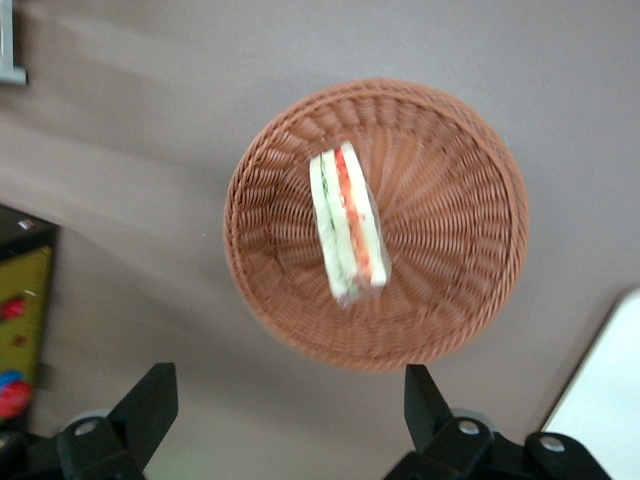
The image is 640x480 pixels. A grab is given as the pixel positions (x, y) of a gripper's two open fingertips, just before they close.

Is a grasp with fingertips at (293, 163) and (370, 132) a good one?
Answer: No

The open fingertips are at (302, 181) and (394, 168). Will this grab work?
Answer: No

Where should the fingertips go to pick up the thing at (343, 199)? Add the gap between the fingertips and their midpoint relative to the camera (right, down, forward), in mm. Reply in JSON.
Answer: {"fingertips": [[309, 260], [399, 236]], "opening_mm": 81, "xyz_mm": [27, 3, 337]}

